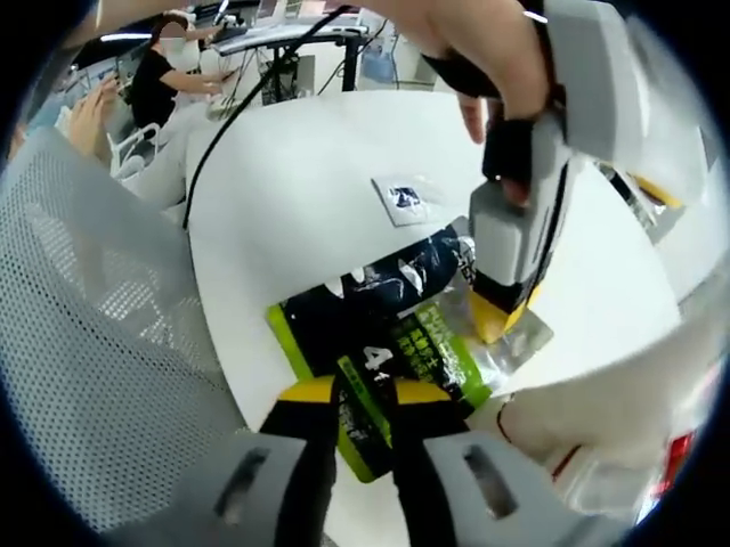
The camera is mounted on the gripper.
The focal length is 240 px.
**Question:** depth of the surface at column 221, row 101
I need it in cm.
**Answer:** The surface at column 221, row 101 has a depth from the camera of 85.9cm.

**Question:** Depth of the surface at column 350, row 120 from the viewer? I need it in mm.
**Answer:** The distance between the lens and the surface at column 350, row 120 is 274mm.

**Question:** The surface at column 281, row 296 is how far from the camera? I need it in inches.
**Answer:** The depth of the surface at column 281, row 296 is 5.6in.

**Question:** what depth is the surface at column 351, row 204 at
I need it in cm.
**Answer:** From the viewpoint of this photo, the surface at column 351, row 204 is 18.9cm away.

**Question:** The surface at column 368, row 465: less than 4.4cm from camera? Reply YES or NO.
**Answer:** NO

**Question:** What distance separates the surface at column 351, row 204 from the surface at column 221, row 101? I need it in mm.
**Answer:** The Euclidean distance from the surface at column 351, row 204 to the surface at column 221, row 101 measures 1305mm.

